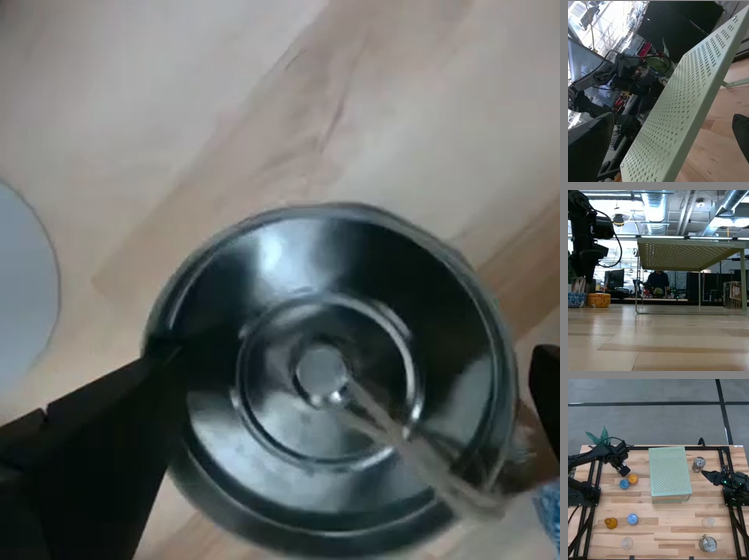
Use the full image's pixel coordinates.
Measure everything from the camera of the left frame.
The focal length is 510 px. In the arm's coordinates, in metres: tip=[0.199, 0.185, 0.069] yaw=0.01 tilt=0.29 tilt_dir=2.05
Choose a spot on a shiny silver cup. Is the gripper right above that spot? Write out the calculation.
Shiny silver cup: pixel (330, 374)
Going straight down, the gripper lands at: (363, 374)
Gap right in the image ≈ -0.005 m
Gap up in the image ≈ 0.003 m
Image right, in the arm's axes = (cos(yaw), sin(yaw)) = (cos(0.01), sin(0.01)) = (1.000, 0.010)
Image up, in the arm's axes = (-sin(yaw), cos(yaw)) = (-0.010, 1.000)
Move = gap right × image right + gap up × image up = -0.005 × (1.000, 0.010) + 0.003 × (-0.010, 1.000) = (-0.005, 0.003) m
Goal = tip + move = (0.199, 0.185) + (-0.005, 0.003) = (0.194, 0.188) m
Distance to move = √((-0.005)² + 0.003²) = 0.006 m
Lined up (within 0.02 m)? 0.006 < 0.02, so yes
